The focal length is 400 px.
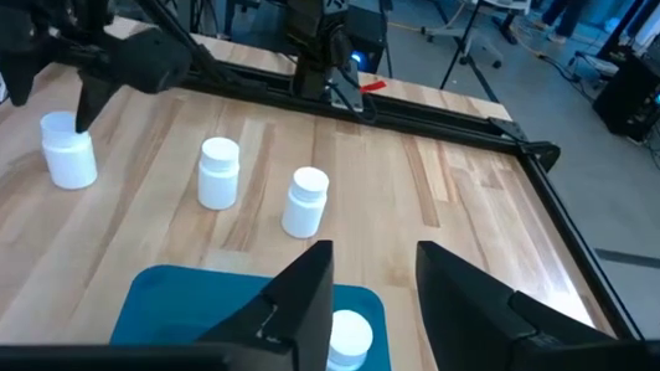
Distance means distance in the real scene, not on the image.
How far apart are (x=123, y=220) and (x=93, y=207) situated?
0.111 feet

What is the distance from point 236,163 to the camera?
424 millimetres

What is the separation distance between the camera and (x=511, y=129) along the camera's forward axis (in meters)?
0.706

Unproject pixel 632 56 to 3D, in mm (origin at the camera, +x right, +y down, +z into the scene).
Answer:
(2385, -1019, 3096)

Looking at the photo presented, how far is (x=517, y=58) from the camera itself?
3.779 m

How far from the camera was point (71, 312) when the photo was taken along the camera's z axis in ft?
1.087

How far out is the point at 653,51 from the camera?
3.094 m

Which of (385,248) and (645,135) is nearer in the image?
(385,248)

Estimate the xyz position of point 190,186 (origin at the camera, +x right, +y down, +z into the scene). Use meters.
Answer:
(-0.158, 0.001, 0.467)

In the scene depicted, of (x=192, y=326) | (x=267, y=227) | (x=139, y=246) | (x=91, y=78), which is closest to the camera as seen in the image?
(x=192, y=326)

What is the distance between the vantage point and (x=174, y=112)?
56.2 cm

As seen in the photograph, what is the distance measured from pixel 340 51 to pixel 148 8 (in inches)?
10.14

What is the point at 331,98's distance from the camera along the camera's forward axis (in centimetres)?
63.7

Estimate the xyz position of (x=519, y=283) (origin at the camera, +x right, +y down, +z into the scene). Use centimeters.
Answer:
(22.2, 11.5, 46.3)

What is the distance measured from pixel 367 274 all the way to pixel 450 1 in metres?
4.815

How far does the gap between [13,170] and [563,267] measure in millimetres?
639

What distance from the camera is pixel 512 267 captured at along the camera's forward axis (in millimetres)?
482

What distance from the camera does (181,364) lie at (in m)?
0.034

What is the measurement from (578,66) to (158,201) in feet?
14.947

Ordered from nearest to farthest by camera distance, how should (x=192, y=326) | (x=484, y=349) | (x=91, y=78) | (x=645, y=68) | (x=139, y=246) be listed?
(x=484, y=349), (x=192, y=326), (x=91, y=78), (x=139, y=246), (x=645, y=68)

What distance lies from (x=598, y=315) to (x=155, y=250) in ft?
1.606

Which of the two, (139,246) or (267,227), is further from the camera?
(267,227)

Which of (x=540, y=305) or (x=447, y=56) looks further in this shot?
(x=447, y=56)
